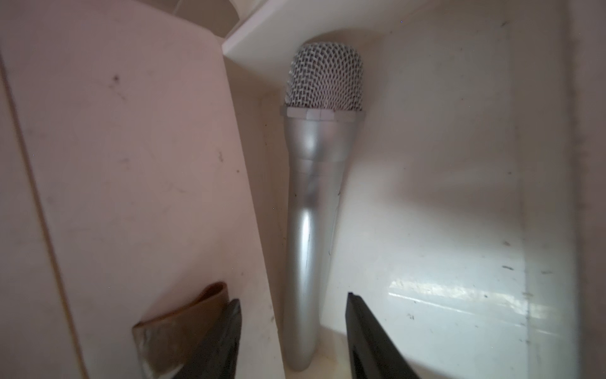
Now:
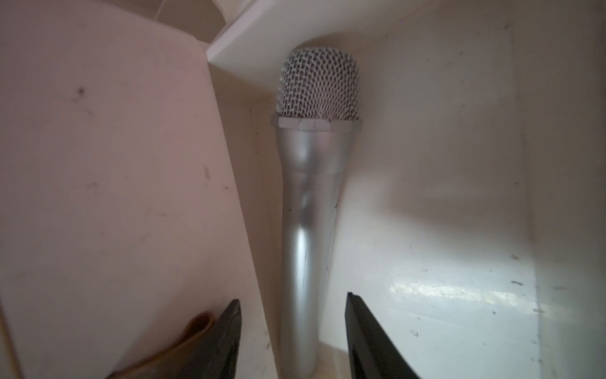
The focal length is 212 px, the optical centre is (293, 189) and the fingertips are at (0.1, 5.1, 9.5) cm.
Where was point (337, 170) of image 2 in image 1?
[341, 158]
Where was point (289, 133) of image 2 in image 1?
[297, 122]
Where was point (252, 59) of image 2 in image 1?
[264, 57]
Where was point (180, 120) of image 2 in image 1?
[200, 110]
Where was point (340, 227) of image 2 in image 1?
[343, 215]
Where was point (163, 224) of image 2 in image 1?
[185, 200]
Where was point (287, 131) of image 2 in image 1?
[294, 120]
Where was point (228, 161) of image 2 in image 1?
[241, 149]
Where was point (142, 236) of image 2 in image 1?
[167, 209]
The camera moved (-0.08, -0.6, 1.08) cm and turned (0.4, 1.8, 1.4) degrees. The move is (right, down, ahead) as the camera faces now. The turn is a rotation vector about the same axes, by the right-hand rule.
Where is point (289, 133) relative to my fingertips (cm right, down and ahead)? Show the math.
Match in image 1: (297, 122)
Lens distortion: small
With the camera's turn undone = (297, 122) rotated by (-0.4, -1.8, -1.4) degrees = (289, 124)
Parallax in y = 124 − 133 = -9 px, too small to triangulate
Depth ≈ 11.7 cm
Right of the camera ≈ -0.2 cm
Down from the camera ≈ -2.9 cm
From the fingertips = (right, down, depth) − fingertips = (-0.2, -2.9, 11.7) − (0.1, 5.1, 9.5) = (-0.3, -8.0, 2.2) cm
Between the fingers? no
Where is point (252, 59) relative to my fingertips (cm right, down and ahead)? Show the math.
Match in image 1: (264, 57)
Lens distortion: small
With the camera's turn undone = (264, 57) rotated by (-0.4, -1.8, -1.4) degrees = (254, 59)
Parallax in x = 254 − 252 = 2 px, too small to triangulate
Depth ≈ 11.6 cm
Right of the camera ≈ -2.2 cm
Down from the camera ≈ -6.6 cm
From the fingertips = (right, down, depth) − fingertips = (-2.2, -6.6, 11.6) − (0.1, 5.1, 9.5) = (-2.3, -11.7, 2.1) cm
Between the fingers? no
